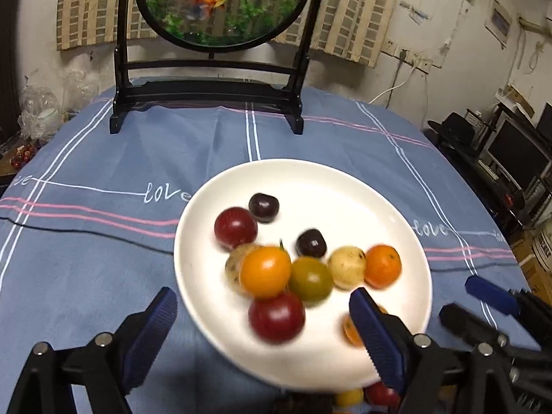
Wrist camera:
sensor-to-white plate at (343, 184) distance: 0.298 meters
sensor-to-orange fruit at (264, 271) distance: 0.154 meters
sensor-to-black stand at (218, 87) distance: 0.416 meters
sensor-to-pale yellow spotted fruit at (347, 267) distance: 0.202 meters
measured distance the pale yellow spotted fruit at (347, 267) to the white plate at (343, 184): 0.132 meters
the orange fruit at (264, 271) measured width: 0.034 meters
